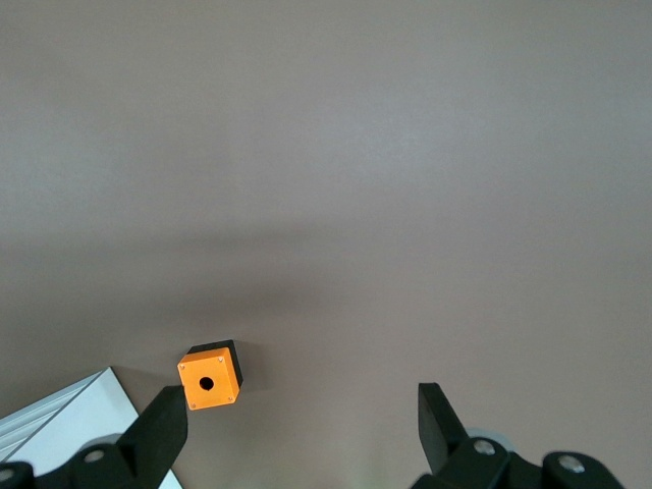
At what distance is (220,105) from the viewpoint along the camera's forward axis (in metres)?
0.585

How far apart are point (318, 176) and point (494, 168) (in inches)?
10.62

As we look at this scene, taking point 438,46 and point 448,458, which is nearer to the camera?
point 448,458

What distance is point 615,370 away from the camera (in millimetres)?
661

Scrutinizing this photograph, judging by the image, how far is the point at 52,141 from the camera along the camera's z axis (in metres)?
0.596

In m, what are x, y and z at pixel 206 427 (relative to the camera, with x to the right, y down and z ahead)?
(-0.213, 0.317, 0.684)

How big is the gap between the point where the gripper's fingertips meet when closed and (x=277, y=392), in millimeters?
547

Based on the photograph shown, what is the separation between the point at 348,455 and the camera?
0.693 m

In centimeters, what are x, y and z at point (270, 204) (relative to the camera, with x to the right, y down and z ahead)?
(-8.9, -6.5, 61.2)

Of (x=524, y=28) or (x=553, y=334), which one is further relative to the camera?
(x=553, y=334)

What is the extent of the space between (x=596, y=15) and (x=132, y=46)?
670 millimetres

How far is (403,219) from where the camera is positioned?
615 millimetres

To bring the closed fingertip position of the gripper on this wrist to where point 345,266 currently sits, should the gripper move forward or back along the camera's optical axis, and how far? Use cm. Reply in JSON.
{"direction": "forward", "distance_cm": 46.6}

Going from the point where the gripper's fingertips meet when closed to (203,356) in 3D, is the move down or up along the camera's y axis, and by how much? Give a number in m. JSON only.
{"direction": "down", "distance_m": 0.110}

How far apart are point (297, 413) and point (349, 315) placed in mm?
199

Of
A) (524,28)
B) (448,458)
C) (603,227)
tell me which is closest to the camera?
(448,458)

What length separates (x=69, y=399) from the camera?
1.825 ft

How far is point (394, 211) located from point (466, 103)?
0.625 feet

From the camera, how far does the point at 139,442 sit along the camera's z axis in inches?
4.48

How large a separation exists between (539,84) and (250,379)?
25.58 inches

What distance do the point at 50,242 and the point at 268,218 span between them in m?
0.353

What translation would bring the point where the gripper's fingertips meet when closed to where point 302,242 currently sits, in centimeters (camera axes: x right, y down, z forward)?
(-3.0, -6.5, 45.9)

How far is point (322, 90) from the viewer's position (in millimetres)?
580

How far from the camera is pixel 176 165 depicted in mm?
601

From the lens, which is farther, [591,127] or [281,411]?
[281,411]

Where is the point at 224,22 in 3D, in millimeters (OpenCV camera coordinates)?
(-149, -322, 563)

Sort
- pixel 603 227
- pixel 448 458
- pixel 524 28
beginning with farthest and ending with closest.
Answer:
pixel 603 227
pixel 524 28
pixel 448 458
